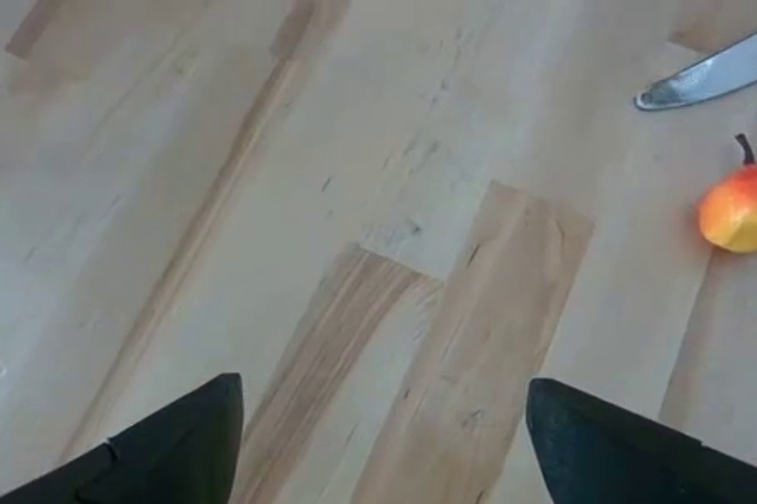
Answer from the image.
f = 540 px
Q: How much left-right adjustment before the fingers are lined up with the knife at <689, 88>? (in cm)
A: right by 13.5 cm
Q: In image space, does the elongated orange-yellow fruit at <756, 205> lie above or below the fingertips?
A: above
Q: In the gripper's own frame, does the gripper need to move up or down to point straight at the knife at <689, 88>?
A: up
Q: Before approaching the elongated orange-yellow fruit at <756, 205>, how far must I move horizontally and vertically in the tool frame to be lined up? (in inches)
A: right by 5.2 in / up by 1.0 in
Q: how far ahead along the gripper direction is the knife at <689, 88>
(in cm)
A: 14.1 cm
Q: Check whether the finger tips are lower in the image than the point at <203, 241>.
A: yes
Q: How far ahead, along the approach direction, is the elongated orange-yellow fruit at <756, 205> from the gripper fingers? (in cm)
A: 8.6 cm
